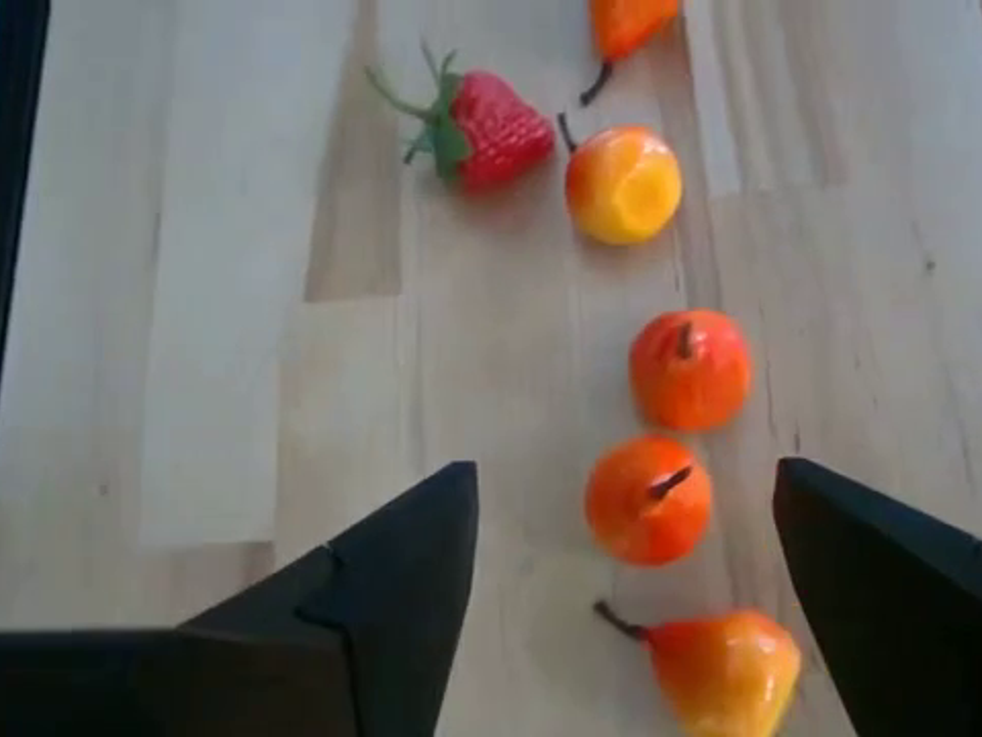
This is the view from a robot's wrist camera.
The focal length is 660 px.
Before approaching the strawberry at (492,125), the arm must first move 34 mm to the left and 55 mm up.
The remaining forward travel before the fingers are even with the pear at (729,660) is 16 mm.
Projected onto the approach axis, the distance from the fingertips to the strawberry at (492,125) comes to 96 mm.
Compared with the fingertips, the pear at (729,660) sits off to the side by 23 mm to the right.
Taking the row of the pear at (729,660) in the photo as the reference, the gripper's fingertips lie above it.
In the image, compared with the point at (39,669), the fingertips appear higher.
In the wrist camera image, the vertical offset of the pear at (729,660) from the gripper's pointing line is 54 mm down.
